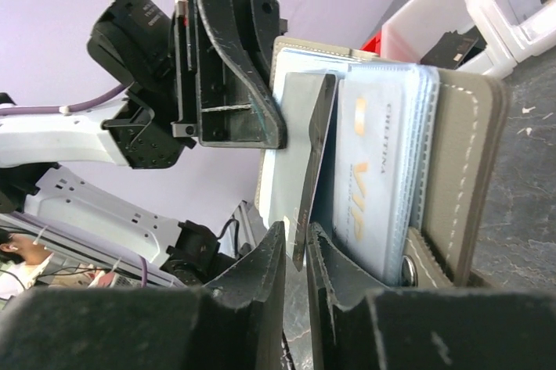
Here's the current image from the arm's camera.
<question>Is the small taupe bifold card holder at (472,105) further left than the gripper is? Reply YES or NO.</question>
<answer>NO</answer>
